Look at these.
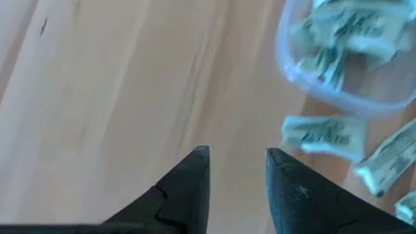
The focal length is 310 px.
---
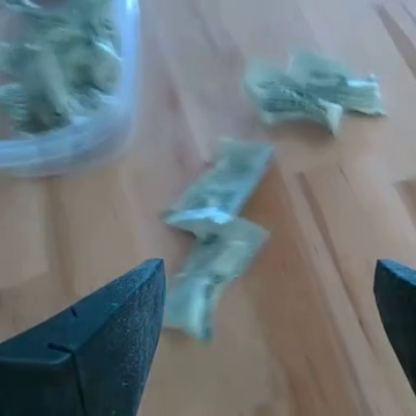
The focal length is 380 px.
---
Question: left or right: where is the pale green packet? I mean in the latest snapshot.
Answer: right

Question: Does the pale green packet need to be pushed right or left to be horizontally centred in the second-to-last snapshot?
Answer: left

